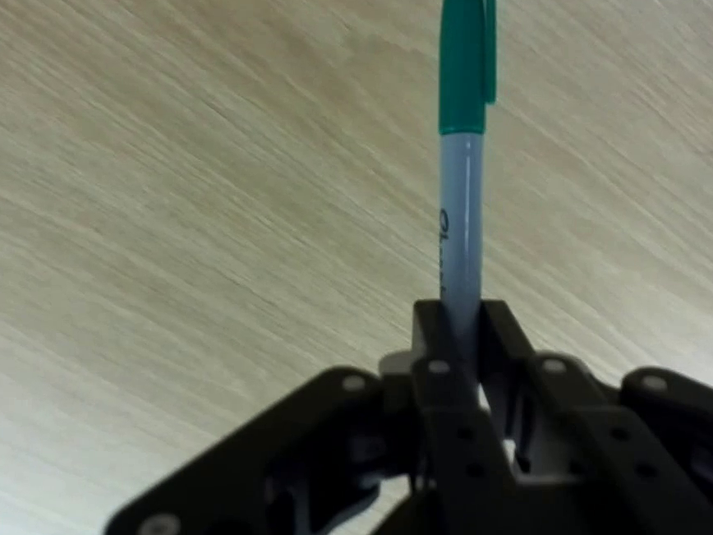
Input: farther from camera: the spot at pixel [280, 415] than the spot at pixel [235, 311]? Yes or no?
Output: no
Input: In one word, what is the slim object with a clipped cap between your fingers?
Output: Marker
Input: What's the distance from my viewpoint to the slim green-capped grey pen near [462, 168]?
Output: 160 millimetres
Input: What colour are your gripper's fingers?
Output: My gripper's fingers are black.
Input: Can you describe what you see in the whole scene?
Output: My black gripper is holding a capped marker with a green cap and a greyish-white barrel. Behind it is a light, wood-grained surface with nothing else on it in view.
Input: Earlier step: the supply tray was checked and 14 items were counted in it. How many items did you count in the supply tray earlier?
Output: I counted 14 items in the supply tray.
